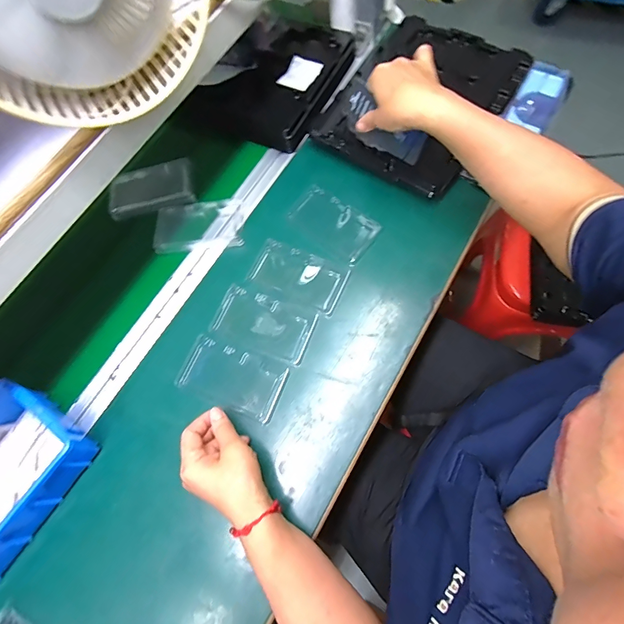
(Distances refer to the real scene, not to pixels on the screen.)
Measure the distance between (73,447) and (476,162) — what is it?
549 mm

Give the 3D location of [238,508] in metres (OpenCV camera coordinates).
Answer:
(-0.070, 0.190, 0.364)

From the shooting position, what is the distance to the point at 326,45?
0.63m

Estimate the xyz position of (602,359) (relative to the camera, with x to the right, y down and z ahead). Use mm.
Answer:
(193, 31, 251)

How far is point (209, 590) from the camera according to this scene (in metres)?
0.40

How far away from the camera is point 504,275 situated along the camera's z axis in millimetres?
771

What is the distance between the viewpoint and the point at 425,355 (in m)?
0.65

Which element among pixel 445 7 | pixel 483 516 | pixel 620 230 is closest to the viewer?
pixel 483 516

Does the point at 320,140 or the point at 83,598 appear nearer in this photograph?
the point at 83,598

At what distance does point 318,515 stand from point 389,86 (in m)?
0.49

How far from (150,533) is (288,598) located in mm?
175

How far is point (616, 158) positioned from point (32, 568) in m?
1.24

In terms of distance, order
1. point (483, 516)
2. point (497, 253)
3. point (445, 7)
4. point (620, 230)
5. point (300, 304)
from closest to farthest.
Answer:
1. point (483, 516)
2. point (620, 230)
3. point (300, 304)
4. point (497, 253)
5. point (445, 7)

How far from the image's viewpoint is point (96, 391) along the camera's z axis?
0.49 metres

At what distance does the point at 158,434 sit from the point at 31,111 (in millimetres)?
348

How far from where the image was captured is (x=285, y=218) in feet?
1.81

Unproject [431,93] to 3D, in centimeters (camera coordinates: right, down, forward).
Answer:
(13.0, -23.8, 41.2)

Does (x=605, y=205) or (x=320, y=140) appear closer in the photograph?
(x=605, y=205)

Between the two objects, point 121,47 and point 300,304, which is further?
point 300,304

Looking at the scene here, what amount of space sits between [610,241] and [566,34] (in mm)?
1856

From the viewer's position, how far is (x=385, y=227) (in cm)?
53.6

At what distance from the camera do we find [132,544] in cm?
41.9

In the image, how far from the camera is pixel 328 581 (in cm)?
37.5
